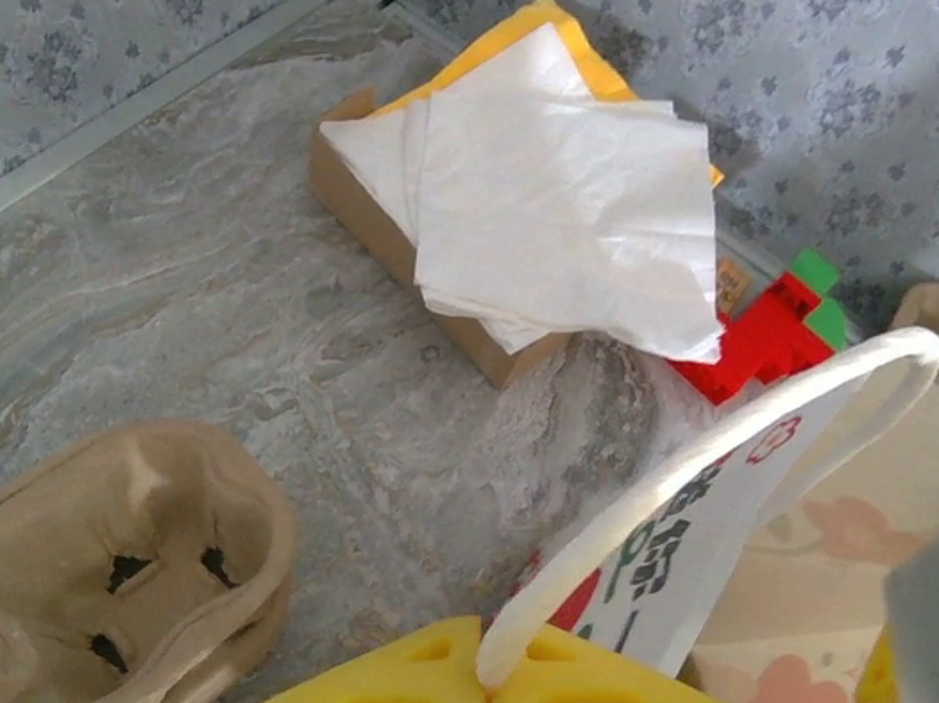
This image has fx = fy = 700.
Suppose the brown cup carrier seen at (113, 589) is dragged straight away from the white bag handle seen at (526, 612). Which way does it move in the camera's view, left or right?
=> left
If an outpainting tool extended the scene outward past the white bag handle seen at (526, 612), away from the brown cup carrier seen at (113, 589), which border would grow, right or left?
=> right
